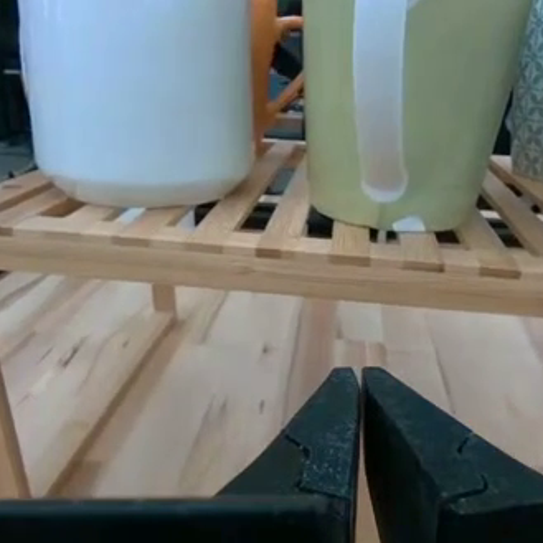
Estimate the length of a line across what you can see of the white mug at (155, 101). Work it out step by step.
Real size ≈ 9.2 cm
Opposite edges: (30, 101), (250, 101)
Size in the image = 250 − 30 = 220 px
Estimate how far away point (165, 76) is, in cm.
21.2
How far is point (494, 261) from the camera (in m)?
0.195
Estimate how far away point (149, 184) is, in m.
0.229
